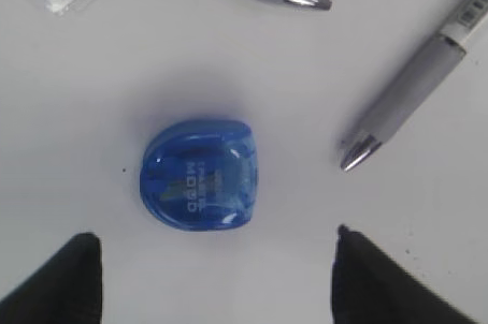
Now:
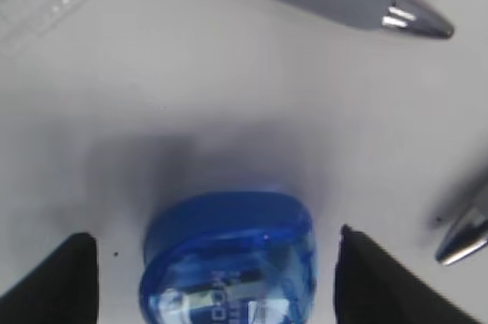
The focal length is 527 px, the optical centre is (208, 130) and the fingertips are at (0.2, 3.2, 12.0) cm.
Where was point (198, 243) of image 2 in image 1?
[176, 143]
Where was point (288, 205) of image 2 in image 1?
[236, 123]
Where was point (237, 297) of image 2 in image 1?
[203, 181]
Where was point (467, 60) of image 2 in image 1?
[344, 26]
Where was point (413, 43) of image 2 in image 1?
[305, 14]
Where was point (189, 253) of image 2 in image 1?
[171, 152]
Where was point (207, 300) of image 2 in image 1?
[184, 187]
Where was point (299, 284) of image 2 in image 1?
[245, 173]
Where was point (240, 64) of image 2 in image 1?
[200, 31]
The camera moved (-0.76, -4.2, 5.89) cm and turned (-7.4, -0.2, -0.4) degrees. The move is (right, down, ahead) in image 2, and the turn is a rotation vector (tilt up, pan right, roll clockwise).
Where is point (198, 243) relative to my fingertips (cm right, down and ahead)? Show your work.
In image 1: (176, 143)
Lens distortion: small
Corrected for the turn = (176, 143) rotated by (7.4, 0.2, 0.4) degrees = (178, 75)
Parallax in y = 75 − 243 = -168 px
Pixels from centre = 75 − 130 = -55 px
Depth = (focal length × move down − pixels from centre × move ahead) ÷ parallax = (527 × (-4.2) − (-55) × 5.89) ÷ (-168) = (-2213.4 − (-323.95)) ÷ (-168) = -1889.45 ÷ (-168) = 11.2 cm
Right of the camera = (x − centre x) × depth ÷ focal length = (198 − 208) × 11.2 ÷ 527 = -0.2 cm
Down from the camera = (y − centre y) × depth ÷ focal length = (243 − 130) × 11.2 ÷ 527 = 2.4 cm
From the fingertips = (right, down, depth) − fingertips = (-0.2, 2.4, 11.2) − (0.2, 3.2, 12.0) = (-0.4, -0.8, -0.8) cm
Between the fingers? maybe
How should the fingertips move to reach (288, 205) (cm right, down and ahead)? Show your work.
In image 1: (236, 123)
Lens distortion: small
Corrected for the turn = (236, 123) rotated by (7.4, 0.2, 0.4) degrees = (238, 55)
Parallax in y = 55 − 205 = -150 px
Pixels from centre = 55 − 130 = -75 px
Depth = (focal length × move down − pixels from centre × move ahead) ÷ parallax = (527 × (-4.2) − (-75) × 5.89) ÷ (-150) = (-2213.4 − (-441.75)) ÷ (-150) = -1771.65 ÷ (-150) = 11.8 cm
Right of the camera = (x − centre x) × depth ÷ focal length = (288 − 208) × 11.8 ÷ 527 = 1.8 cm
Down from the camera = (y − centre y) × depth ÷ focal length = (205 − 130) × 11.8 ÷ 527 = 1.7 cm
From the fingertips = (right, down, depth) − fingertips = (1.8, 1.7, 11.8) − (0.2, 3.2, 12.0) = (1.6, -1.5, -0.2) cm
Between the fingers? maybe
